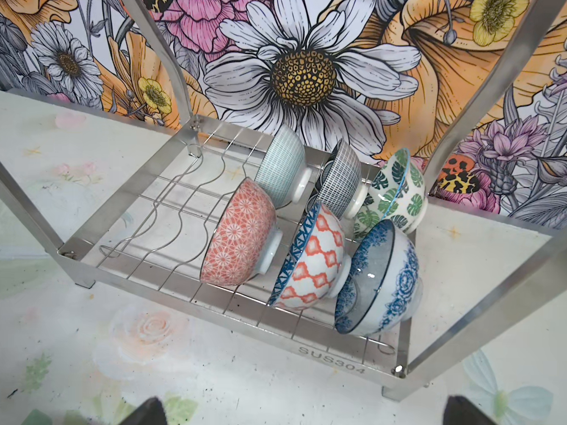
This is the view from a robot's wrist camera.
How far left/right must the TCP travel to sit in line with the pink star-patterned bowl at <246, 238>? Answer: Left 5.1 centimetres.
Distance of the pink star-patterned bowl at <246, 238> from the lens? Answer: 26.3 centimetres.
